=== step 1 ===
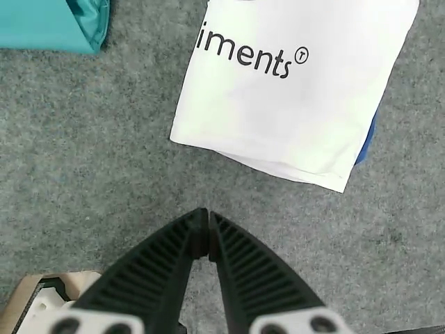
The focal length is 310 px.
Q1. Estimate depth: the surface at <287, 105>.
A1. 23.0 centimeters.

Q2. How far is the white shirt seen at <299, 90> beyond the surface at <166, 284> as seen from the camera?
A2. 14.2 centimeters.

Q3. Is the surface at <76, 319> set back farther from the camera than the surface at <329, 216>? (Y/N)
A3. N.

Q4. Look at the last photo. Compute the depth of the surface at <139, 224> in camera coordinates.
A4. 25.2 centimeters.

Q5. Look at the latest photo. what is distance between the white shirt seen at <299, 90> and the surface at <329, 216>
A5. 12.4 centimeters.

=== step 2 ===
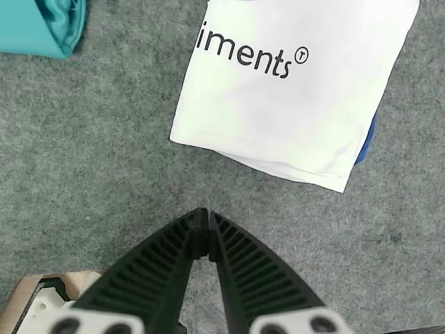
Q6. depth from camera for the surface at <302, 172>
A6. 23.5 centimeters.

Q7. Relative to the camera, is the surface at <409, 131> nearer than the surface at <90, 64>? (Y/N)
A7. N.

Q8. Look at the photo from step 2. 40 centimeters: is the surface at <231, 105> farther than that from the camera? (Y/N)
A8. N.

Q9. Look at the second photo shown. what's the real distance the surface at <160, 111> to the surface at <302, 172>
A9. 11.9 centimeters.

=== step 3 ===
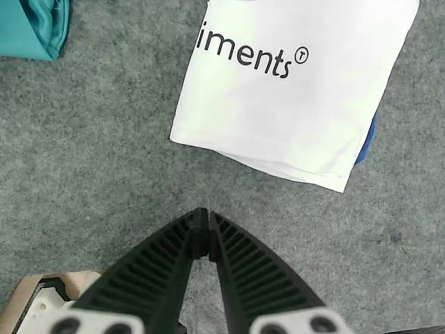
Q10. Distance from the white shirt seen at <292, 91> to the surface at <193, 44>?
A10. 8.5 centimeters.

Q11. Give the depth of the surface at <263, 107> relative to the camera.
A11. 22.6 centimeters.

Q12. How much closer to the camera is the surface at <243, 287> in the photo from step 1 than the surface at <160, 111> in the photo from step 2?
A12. 15.6 centimeters.

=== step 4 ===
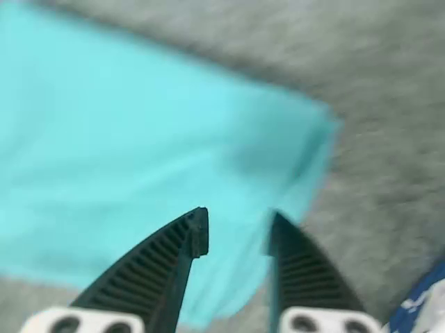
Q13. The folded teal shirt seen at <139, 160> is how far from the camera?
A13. 18.1 centimeters.

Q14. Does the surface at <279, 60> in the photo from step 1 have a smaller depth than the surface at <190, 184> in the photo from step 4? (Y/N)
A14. N.

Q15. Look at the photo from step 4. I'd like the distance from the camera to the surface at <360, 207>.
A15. 18.8 centimeters.

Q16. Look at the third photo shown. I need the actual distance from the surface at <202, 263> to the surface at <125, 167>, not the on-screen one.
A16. 10.3 centimeters.

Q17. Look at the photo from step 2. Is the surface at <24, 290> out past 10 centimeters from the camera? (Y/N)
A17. Y.

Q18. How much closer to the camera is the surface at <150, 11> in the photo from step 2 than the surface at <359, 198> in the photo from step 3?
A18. 5.8 centimeters.

